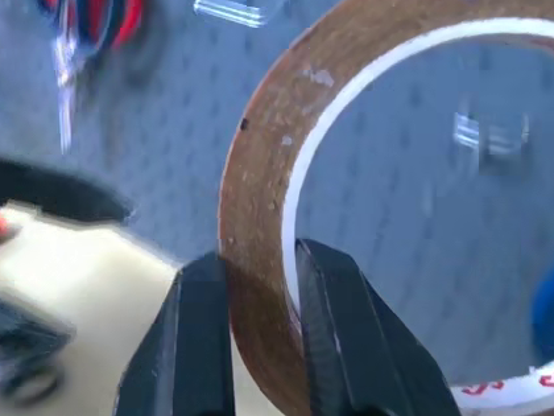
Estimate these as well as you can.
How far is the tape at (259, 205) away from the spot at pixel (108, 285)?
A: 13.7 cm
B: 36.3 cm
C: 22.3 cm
B: 36.3 cm
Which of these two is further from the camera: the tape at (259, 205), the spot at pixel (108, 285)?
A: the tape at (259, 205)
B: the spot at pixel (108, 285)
B: the spot at pixel (108, 285)
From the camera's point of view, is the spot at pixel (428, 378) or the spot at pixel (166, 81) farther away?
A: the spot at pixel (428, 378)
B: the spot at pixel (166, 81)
B: the spot at pixel (166, 81)
